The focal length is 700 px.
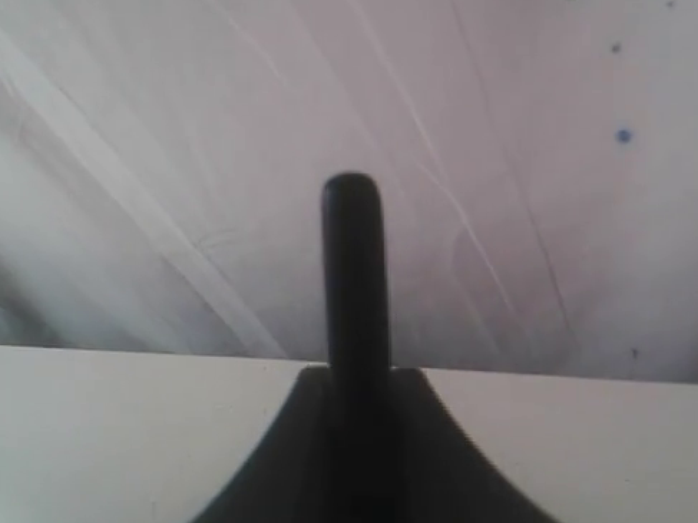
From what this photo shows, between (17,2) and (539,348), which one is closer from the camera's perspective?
(17,2)

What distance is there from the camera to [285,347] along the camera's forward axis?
0.86 meters

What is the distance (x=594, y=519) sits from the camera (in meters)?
0.45

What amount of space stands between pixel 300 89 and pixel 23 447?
49.2cm

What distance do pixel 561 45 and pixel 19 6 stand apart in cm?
43.4

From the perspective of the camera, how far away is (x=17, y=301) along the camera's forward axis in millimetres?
1081

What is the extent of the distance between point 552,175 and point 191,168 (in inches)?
13.07

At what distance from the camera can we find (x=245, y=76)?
0.54 m

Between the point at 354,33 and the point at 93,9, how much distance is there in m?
0.22

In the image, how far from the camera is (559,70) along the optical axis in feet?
1.44

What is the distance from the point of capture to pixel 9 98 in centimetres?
68.2

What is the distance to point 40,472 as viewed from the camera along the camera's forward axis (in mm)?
709

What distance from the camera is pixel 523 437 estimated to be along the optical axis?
503 mm

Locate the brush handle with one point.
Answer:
[353, 267]

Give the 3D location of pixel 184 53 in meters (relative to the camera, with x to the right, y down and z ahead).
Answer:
(-0.128, -0.162, 0.546)

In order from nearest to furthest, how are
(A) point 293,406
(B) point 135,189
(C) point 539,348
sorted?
(A) point 293,406 < (C) point 539,348 < (B) point 135,189

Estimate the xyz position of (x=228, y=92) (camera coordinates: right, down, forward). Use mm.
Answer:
(-96, -136, 561)

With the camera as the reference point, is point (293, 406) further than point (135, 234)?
No
